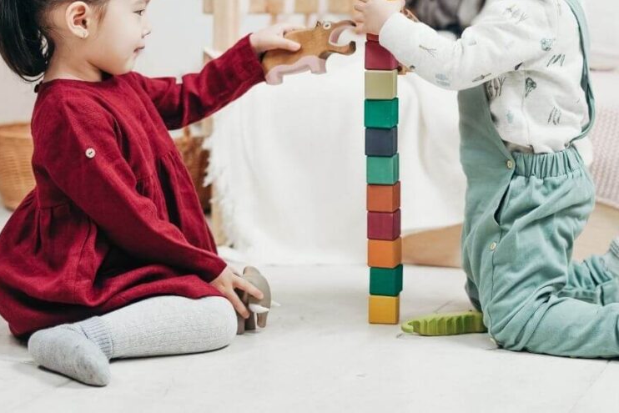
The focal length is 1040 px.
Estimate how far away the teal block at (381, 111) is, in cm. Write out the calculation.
Opposite edges: (364, 113), (398, 113)
Actual size ~ 5.0 cm
Size in the image = 398 - 364 = 34 px
Distance = focal length * actual size / size in the image = 1040 * 5.0 / 34 = 152.9 cm
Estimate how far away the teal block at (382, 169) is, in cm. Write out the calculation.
Opposite edges: (366, 169), (399, 169)
Actual size ~ 4.7 cm
Size in the image = 399 - 366 = 33 px
Distance = focal length * actual size / size in the image = 1040 * 4.7 / 33 = 148.1 cm
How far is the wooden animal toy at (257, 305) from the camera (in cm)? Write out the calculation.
Opposite edges: (255, 267), (253, 331)
Actual size ~ 9.1 cm
Size in the image = sqrt((255 - 253)**2 + (331 - 267)**2) = 64 px
Distance = focal length * actual size / size in the image = 1040 * 9.1 / 64 = 147.9 cm
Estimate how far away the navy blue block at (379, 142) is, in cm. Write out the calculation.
Opposite edges: (364, 142), (397, 142)
Actual size ~ 4.7 cm
Size in the image = 397 - 364 = 33 px
Distance = focal length * actual size / size in the image = 1040 * 4.7 / 33 = 148.1 cm
